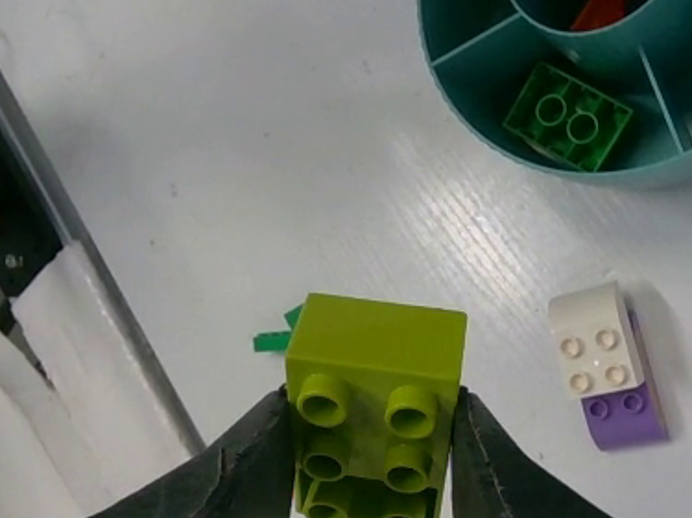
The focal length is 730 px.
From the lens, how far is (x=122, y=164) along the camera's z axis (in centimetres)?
52.2

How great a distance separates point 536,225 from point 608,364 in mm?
86

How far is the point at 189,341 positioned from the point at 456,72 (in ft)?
0.91

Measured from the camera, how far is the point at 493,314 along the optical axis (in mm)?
374

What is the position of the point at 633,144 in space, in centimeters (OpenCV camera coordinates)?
(12.4, -4.9, 30.8)

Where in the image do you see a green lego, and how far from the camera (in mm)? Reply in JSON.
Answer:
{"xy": [571, 115], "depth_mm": 308}

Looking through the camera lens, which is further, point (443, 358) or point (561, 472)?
point (561, 472)

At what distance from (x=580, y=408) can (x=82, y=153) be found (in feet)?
1.29

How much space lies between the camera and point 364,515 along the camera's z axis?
148 mm

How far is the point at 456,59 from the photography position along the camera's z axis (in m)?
0.29

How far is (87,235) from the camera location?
547 mm

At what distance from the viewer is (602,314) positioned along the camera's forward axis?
1.019ft

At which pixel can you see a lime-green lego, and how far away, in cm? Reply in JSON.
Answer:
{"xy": [377, 373], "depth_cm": 12.5}

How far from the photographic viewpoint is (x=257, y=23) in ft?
1.50

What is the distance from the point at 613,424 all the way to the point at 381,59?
0.23 meters

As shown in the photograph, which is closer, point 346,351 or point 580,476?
point 346,351

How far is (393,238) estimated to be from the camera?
0.41 m

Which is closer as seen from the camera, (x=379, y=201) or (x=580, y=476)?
(x=580, y=476)

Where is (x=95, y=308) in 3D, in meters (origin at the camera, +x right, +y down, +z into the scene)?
(-0.179, 0.036, 0.533)
